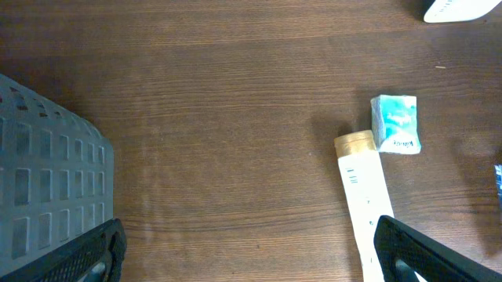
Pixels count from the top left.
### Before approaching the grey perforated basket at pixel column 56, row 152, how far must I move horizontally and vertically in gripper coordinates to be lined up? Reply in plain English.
The gripper should go 6.8 inches to the left and 1.3 inches down.

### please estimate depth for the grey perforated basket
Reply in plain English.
That's 8.8 inches.

